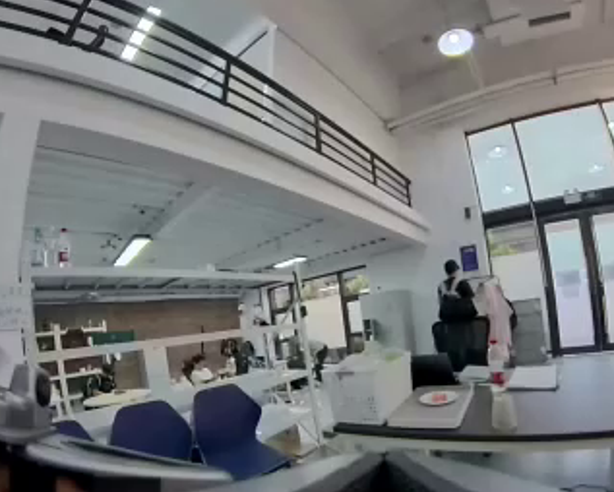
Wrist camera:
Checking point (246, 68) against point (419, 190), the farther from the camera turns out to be point (419, 190).
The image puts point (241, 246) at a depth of 5.14 m.
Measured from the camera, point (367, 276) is 5.70 m away.
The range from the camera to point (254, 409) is 1.68 m.
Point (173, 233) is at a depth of 4.03 m.
